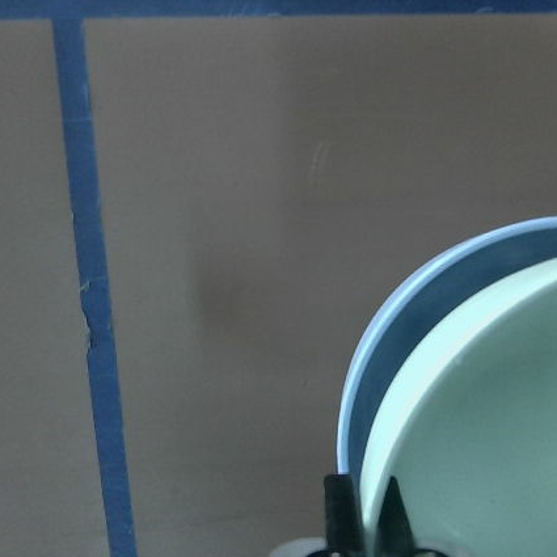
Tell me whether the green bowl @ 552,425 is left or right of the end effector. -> right
